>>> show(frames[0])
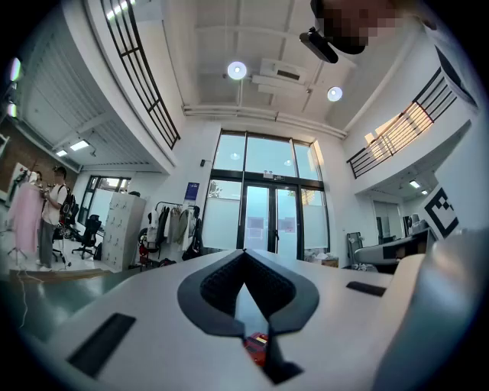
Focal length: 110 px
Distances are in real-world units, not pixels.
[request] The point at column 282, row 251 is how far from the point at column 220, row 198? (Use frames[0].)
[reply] 2.22 meters
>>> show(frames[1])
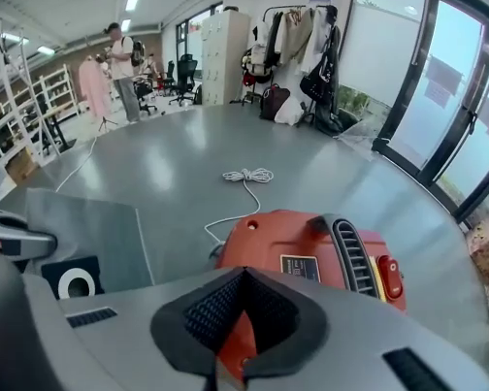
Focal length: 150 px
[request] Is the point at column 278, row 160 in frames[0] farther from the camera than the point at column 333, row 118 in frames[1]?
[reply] yes
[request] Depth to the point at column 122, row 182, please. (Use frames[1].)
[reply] 0.73 meters
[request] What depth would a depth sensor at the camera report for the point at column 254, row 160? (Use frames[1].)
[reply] 1.03 meters
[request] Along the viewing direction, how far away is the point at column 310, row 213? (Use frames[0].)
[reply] 3.24 meters
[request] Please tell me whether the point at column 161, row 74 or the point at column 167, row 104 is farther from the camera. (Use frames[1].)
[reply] the point at column 161, row 74
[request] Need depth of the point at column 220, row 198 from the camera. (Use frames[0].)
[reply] 3.13 meters
